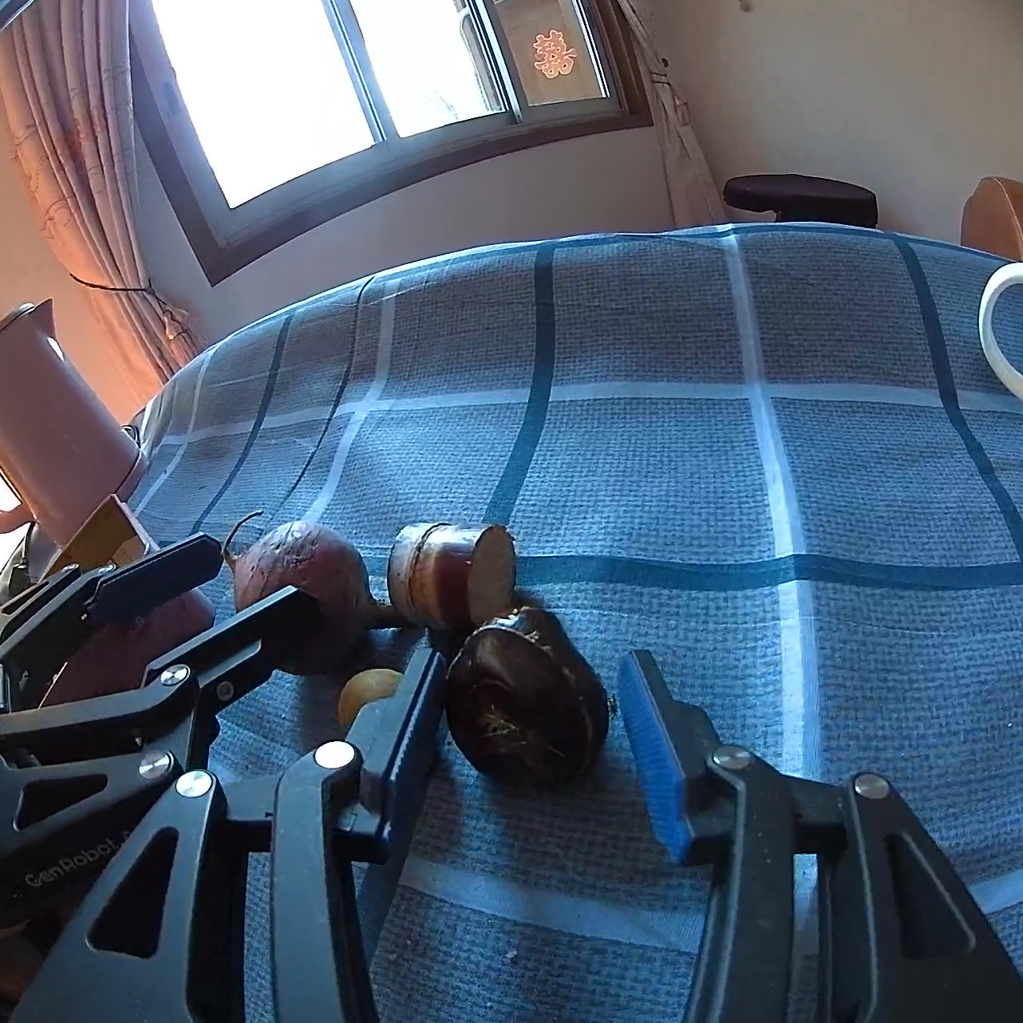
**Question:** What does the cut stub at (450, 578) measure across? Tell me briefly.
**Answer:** Looks like 0.039 meters.

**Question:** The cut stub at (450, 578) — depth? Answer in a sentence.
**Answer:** The camera is 0.137 meters from the cut stub at (450, 578).

